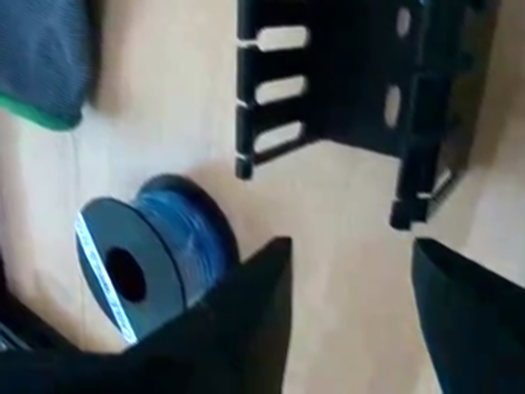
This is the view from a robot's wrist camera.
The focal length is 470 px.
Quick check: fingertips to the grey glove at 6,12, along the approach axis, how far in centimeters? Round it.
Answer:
12
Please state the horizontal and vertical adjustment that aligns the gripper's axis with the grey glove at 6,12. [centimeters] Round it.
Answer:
15 to the left, 5 up
